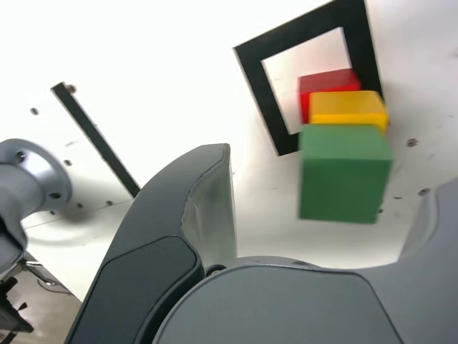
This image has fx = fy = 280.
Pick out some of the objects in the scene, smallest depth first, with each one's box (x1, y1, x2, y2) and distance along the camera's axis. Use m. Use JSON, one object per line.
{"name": "yellow block", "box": [309, 91, 389, 134], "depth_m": 0.158}
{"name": "red block", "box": [298, 69, 361, 124], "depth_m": 0.194}

